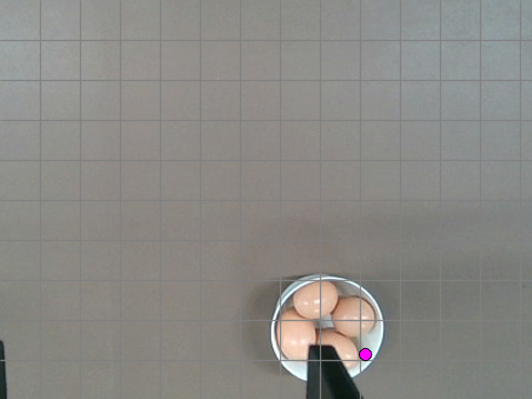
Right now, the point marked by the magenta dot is 443 mm from the gripper tips.
